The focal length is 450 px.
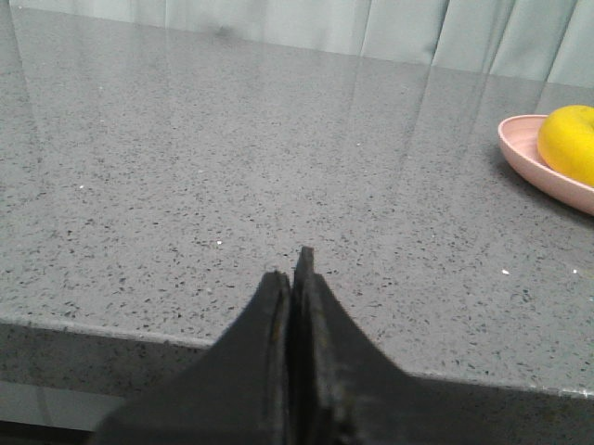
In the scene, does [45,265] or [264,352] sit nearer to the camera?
[264,352]

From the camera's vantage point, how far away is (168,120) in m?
0.40

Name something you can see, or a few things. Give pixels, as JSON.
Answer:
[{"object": "plate", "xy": [524, 153]}]

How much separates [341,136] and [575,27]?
54.0 centimetres

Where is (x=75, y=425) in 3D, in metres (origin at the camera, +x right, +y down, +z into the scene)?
(-0.098, 0.099, 0.202)

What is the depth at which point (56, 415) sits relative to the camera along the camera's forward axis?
7.85 inches

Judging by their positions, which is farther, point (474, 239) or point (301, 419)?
point (474, 239)

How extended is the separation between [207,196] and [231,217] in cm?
2.9

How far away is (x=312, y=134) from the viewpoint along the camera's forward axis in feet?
1.34

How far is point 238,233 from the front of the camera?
0.26m

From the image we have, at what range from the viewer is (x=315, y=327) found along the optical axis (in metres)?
0.09

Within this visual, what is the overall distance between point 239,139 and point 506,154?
0.22 m

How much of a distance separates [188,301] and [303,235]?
0.08m

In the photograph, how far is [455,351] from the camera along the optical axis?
7.81 inches

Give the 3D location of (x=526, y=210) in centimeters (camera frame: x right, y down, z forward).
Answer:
(16.3, 0.6, 32.7)

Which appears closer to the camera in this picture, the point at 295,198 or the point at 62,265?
the point at 62,265

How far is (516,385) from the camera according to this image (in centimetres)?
18.6

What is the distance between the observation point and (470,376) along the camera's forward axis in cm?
18.7
